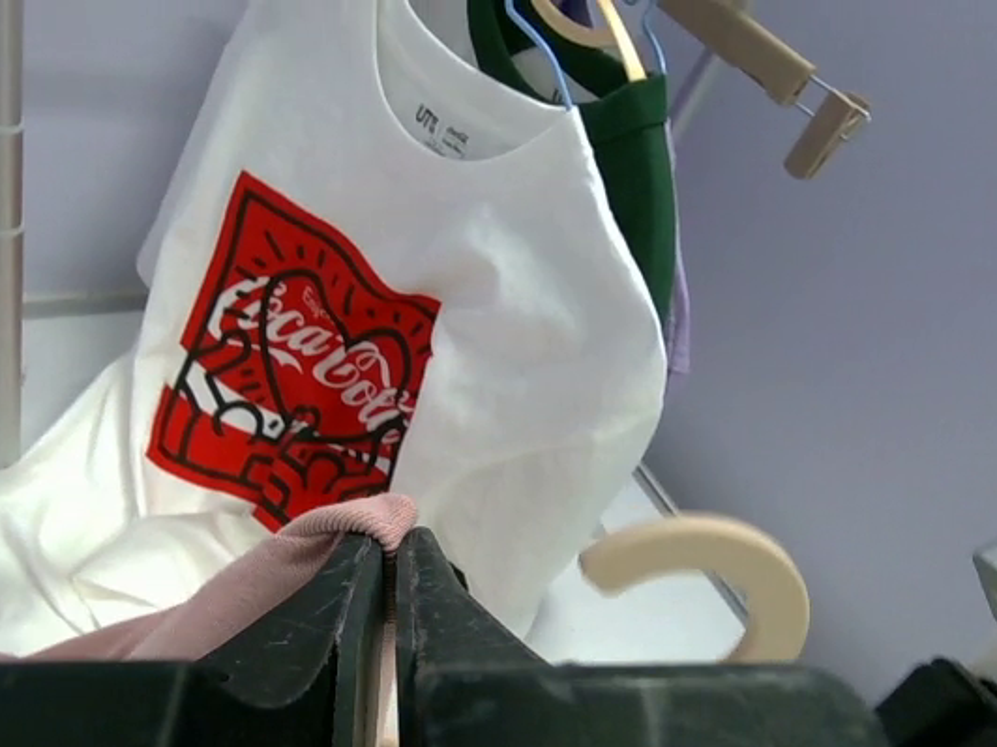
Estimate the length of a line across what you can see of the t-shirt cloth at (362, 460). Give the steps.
Real size ≈ 38.0 cm
Edges: (144, 314), (548, 584)
Apparent size = sqrt((548 - 144)^2 + (584 - 314)^2) = 486 px
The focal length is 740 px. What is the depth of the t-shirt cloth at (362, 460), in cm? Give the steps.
Depth = focal length * real size / apparent size = 740 * 38.0 / 486 = 57.9 cm
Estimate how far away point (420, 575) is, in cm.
11.1
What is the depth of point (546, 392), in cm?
45.0
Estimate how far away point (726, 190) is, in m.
0.736
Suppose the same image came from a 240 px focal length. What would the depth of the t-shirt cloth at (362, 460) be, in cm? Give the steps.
Depth = focal length * real size / apparent size = 240 * 38.0 / 486 = 18.8 cm
